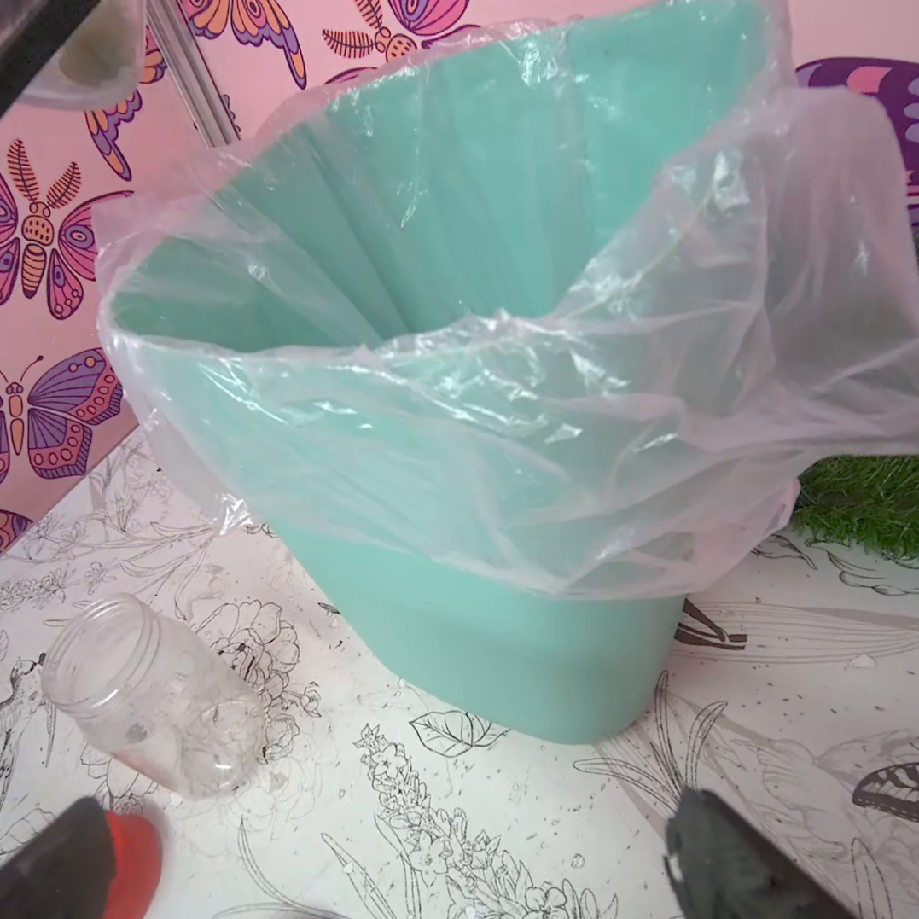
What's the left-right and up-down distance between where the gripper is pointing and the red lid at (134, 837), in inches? 6.2 inches left and 9.3 inches down.
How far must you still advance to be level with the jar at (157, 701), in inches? Roughly 6.4 inches ahead of the tips.
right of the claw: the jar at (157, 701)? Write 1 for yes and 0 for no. 0
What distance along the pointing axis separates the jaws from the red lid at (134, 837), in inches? That'd be 6.4 inches.
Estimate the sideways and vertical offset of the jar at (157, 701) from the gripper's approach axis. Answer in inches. It's 4.9 inches left and 5.3 inches down.
